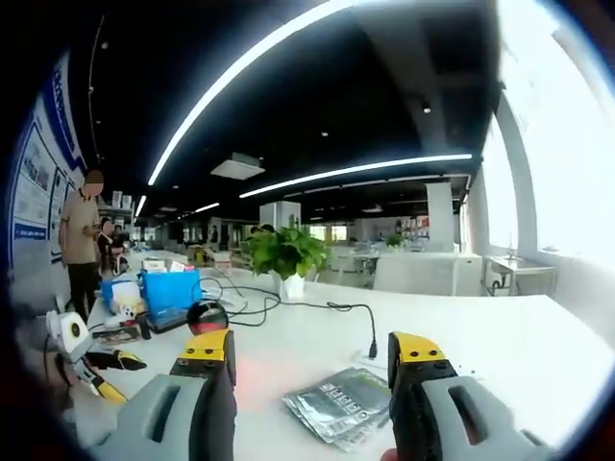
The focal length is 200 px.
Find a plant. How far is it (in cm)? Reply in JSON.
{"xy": [289, 252], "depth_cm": 79.2}
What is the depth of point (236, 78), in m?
1.639
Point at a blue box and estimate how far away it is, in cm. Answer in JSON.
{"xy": [167, 290], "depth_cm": 52.4}
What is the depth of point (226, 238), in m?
5.340
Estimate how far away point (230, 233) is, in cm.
535.5
